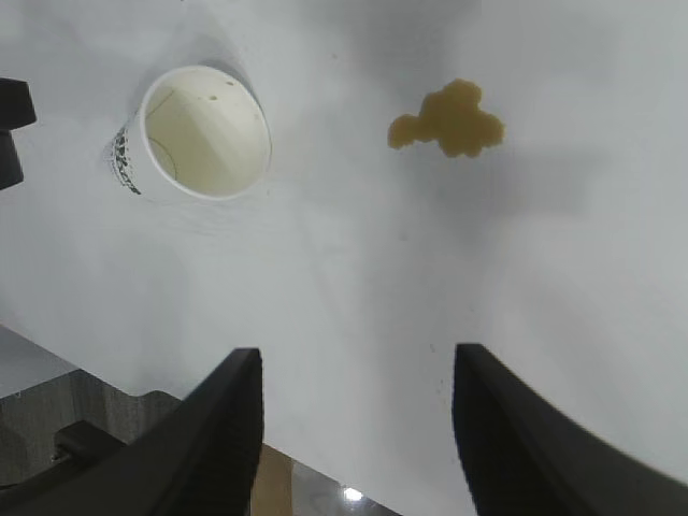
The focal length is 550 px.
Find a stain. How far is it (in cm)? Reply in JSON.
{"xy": [448, 118], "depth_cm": 29.6}
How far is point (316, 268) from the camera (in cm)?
35.6
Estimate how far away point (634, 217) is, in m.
0.255
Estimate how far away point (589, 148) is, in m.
0.262
